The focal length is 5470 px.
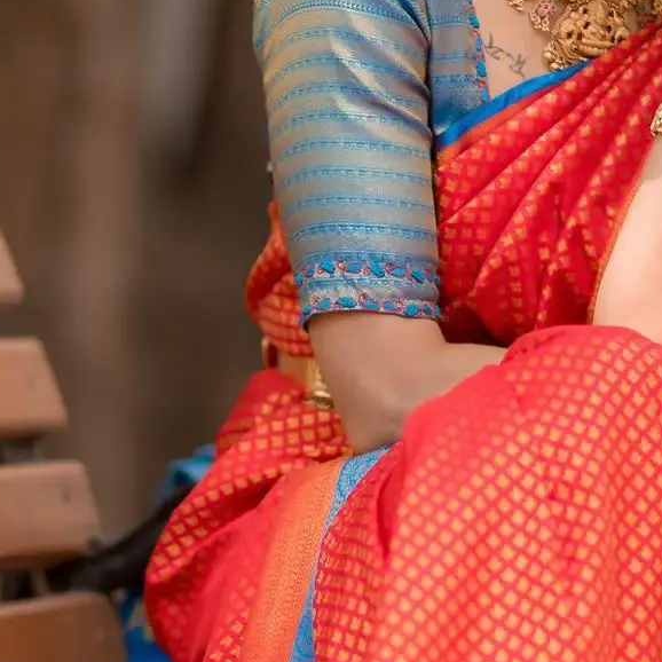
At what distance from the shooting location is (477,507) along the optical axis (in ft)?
14.4

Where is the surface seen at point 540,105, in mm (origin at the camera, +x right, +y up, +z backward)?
(205, 221, -5373)

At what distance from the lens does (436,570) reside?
434 cm

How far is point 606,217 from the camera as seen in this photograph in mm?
5276

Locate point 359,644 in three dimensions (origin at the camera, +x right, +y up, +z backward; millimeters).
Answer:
(24, -269, -4705)

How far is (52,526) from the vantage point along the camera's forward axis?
598 centimetres

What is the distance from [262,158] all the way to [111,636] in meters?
8.85

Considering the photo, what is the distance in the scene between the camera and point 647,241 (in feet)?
16.9

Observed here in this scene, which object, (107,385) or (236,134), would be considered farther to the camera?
(236,134)

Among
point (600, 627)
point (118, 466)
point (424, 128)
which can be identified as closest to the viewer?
point (600, 627)

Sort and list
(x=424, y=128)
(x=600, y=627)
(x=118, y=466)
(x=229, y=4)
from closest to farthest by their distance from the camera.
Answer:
(x=600, y=627) → (x=424, y=128) → (x=118, y=466) → (x=229, y=4)

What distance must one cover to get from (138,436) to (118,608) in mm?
9120

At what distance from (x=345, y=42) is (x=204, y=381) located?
34.1ft

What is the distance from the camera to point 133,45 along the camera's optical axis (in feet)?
41.7

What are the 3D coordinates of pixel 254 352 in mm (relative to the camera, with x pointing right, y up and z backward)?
(-215, -60, -15429)

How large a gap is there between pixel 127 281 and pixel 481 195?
760 centimetres

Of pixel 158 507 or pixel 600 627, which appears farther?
pixel 158 507

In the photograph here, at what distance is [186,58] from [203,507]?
40.7 feet

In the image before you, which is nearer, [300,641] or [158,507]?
[300,641]

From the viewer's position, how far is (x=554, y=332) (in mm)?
4717

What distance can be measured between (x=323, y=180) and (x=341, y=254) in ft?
0.26

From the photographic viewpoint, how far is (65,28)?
12.4 m

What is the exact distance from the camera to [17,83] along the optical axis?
12475mm
